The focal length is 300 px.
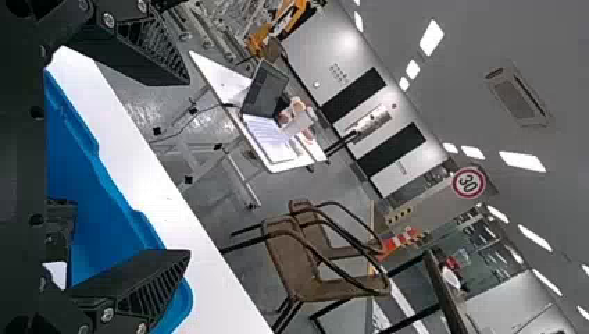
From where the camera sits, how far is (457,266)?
174.8cm

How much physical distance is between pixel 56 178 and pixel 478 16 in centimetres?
416.6

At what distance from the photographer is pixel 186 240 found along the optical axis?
1.536 ft

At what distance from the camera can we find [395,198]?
996.4 centimetres

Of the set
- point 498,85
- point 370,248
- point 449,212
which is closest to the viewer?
point 370,248

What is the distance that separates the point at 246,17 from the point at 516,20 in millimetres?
4065

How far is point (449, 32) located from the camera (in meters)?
4.254

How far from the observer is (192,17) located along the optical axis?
3.937 metres

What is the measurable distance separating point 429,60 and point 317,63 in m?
3.998

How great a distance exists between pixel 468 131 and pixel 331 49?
4.571m

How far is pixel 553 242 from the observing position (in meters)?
5.806

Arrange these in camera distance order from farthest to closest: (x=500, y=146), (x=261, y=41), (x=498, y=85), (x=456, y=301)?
(x=261, y=41), (x=500, y=146), (x=498, y=85), (x=456, y=301)

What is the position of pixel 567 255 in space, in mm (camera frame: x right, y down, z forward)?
(4968, 1662, 5548)

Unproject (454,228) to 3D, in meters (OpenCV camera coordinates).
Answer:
(5.034, 2.047, 9.704)

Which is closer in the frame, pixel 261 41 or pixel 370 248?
pixel 370 248

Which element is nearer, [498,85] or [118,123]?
[118,123]

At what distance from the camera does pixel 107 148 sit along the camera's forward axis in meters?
0.446

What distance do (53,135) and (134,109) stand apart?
5.884ft

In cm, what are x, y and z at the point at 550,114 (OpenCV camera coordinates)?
(276.1, -55.7, 328.2)

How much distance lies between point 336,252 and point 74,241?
5.432 ft

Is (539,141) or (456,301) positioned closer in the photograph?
(456,301)

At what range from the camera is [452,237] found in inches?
382.00

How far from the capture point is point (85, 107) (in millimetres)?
457
